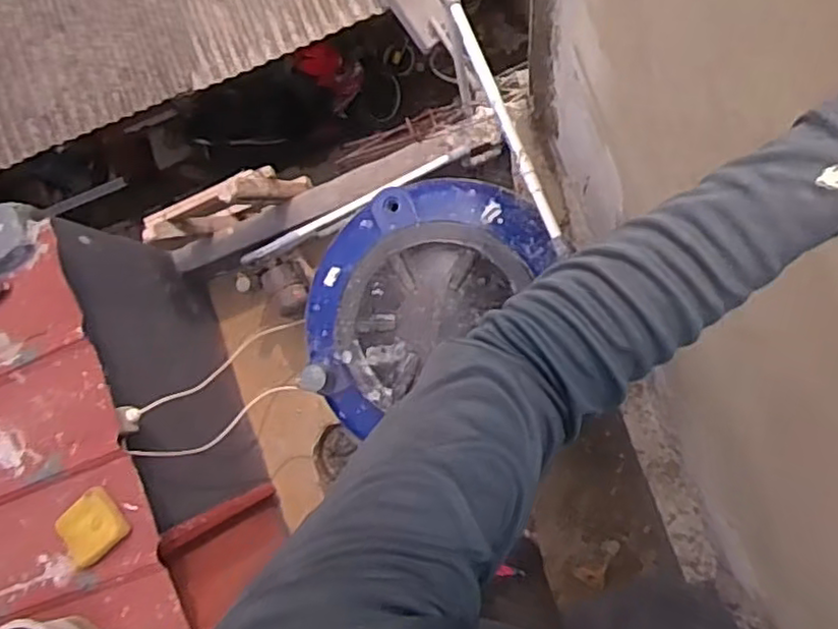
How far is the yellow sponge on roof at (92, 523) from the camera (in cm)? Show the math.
Edges: (66, 554), (119, 507)
True size ≈ 16.3 cm
Size in the image = √((119 − 66)² + (554 − 507)²) = 71 px
Focal length ≈ 690 px
Distance from the camera = focal length × true size / size in the image = 690 × 16.3 / 71 = 158.4 cm
